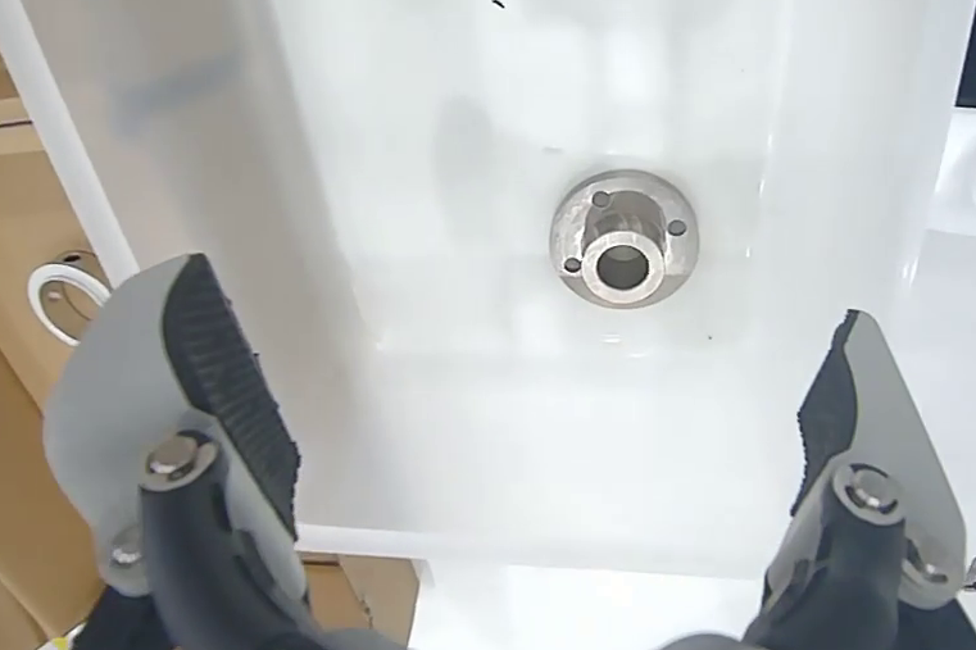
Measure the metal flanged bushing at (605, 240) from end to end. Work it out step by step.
Actual span ≈ 5.5 cm
Endpoints: (550, 244), (697, 234)
Span in the image = √((697 - 550)² + (244 - 234)²) = 147 px
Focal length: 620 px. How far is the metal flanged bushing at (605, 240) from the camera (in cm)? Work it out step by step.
Depth = focal length · actual span / span in the image = 620 · 5.5 / 147 = 23.2 cm
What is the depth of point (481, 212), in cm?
24.1
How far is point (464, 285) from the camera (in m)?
0.259
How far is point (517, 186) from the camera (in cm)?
23.3
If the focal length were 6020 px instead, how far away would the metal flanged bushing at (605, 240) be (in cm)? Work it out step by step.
Depth = focal length · actual span / span in the image = 6020 · 5.5 / 147 = 225.2 cm
